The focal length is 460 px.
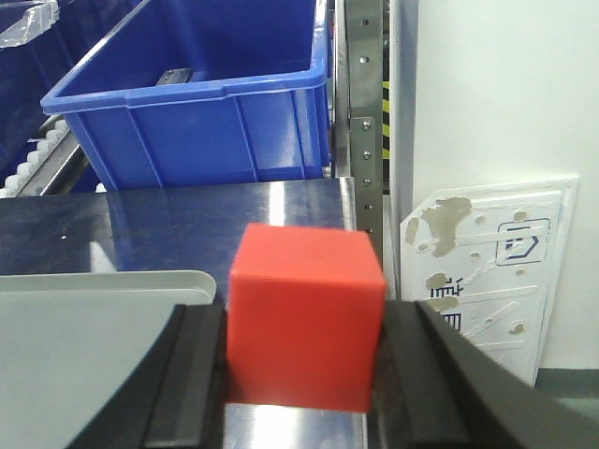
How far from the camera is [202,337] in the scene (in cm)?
9.7

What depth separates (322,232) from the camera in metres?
0.124

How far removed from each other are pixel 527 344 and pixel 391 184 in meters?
0.450

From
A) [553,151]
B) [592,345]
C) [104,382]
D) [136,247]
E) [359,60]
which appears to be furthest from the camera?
[592,345]

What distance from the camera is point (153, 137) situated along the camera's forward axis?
588 mm

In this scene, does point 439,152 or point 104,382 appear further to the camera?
point 439,152

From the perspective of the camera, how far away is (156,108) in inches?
22.04

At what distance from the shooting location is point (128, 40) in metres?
0.760

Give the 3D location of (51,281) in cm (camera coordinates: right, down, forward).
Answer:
(-23.8, 7.0, 45.2)

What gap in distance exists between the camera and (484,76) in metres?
0.741

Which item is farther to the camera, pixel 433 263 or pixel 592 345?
pixel 592 345

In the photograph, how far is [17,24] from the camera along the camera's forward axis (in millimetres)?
793

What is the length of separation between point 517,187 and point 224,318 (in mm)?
825

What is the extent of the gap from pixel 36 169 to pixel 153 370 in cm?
81.8

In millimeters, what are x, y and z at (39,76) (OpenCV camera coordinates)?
(-481, -248, 870)

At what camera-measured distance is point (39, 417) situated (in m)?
0.339

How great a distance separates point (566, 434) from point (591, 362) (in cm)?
119.4

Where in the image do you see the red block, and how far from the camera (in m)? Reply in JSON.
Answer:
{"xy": [304, 313], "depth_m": 0.098}
